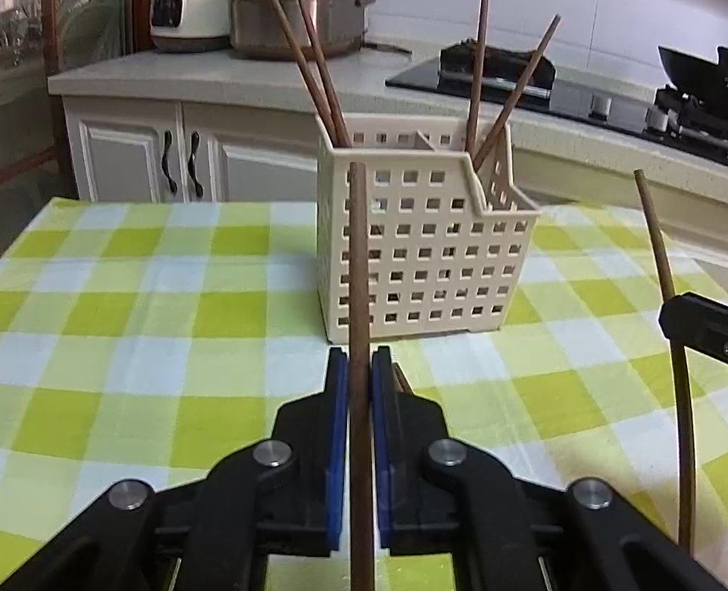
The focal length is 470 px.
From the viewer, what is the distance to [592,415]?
0.961ft

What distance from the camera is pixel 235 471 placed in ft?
0.24

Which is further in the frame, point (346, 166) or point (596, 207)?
point (596, 207)

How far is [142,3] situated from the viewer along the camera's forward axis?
1080 mm

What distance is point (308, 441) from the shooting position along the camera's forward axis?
0.283ft

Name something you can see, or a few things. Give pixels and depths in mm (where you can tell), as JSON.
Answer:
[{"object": "cream perforated basket", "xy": [423, 243], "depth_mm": 296}, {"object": "black hob", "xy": [590, 99]}, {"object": "green checked tablecloth", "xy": [98, 356], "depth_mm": 301}, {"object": "kitchen counter", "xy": [211, 69]}, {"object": "wok", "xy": [723, 84], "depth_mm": 575}]

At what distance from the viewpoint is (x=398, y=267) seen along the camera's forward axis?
0.30m

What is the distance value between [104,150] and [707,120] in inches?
48.08

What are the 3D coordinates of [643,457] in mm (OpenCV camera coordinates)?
(186, 113, 260)

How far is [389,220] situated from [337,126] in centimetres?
8.1

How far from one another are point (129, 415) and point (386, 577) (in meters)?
0.18

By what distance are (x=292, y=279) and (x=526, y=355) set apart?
0.20 metres

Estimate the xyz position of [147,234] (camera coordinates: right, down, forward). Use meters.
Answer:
(-0.223, -0.059, 0.442)

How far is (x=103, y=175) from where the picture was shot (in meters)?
0.91

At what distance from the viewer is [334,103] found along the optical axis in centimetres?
30.0

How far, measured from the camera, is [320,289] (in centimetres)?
35.7

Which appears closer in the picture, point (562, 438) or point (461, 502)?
point (461, 502)

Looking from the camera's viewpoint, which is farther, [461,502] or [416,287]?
[416,287]
